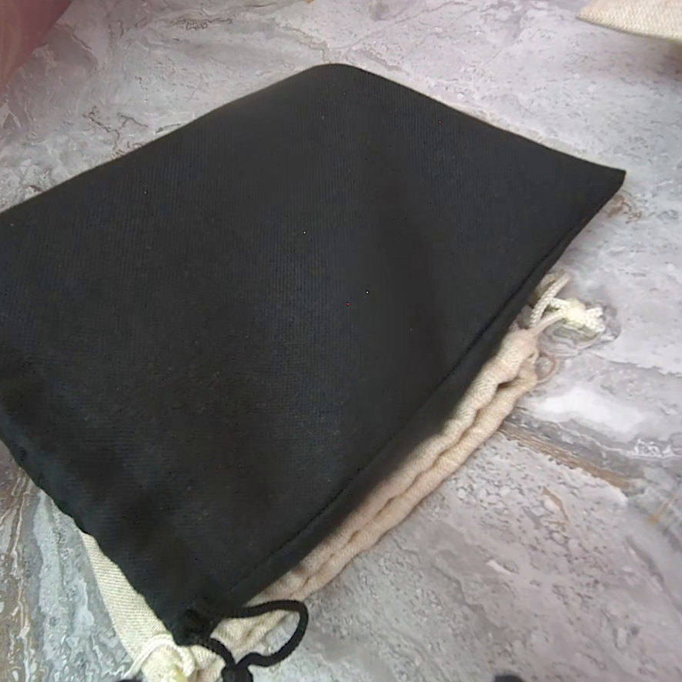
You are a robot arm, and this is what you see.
* **depth to the black pouch located at (212, 329):** 0.20 metres.
* **the black pouch located at (212, 329) width, estimated:** 0.24 metres.
